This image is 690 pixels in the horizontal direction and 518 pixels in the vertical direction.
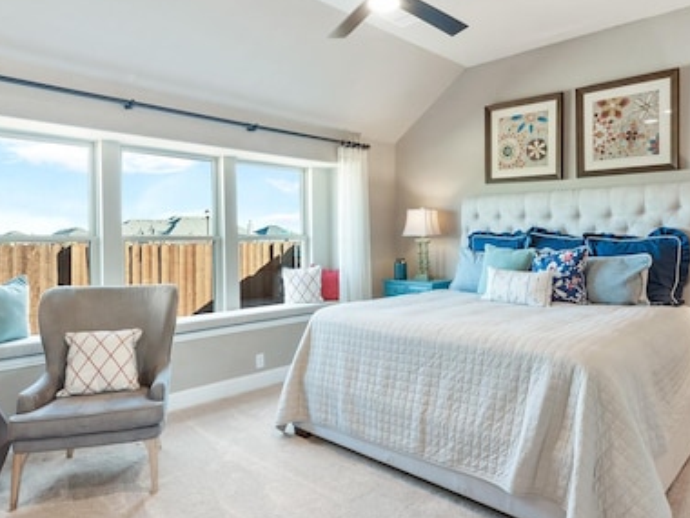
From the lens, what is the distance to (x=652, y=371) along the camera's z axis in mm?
2160

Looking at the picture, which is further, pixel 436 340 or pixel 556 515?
pixel 436 340

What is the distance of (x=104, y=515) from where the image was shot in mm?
2246

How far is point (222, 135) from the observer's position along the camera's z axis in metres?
4.01

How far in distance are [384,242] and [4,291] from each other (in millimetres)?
3319

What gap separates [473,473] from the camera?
7.11 ft

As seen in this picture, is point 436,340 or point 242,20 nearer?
point 436,340

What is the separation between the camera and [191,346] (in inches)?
150

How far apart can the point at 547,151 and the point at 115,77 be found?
131 inches

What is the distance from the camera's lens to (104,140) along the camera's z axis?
3708mm

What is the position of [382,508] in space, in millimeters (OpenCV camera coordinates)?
(176, 1152, 2263)

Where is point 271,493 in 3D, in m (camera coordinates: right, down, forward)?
(-0.35, 1.15, 2.41)

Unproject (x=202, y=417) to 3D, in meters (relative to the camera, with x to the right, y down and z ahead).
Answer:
(-0.99, 1.11, 3.50)

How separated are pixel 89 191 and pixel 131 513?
7.90 feet

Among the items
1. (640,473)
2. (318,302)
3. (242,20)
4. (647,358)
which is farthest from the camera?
(318,302)

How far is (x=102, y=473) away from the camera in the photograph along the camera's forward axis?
2660mm

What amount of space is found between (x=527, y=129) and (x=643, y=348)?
260 cm

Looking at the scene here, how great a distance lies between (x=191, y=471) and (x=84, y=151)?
8.00 feet

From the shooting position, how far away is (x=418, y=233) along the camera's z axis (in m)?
4.75

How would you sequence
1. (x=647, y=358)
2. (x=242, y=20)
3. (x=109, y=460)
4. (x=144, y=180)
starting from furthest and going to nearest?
(x=144, y=180) > (x=242, y=20) > (x=109, y=460) > (x=647, y=358)

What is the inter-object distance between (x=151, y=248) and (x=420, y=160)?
2739 mm

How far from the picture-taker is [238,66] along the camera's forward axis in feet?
12.2

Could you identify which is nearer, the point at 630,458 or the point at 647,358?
the point at 630,458
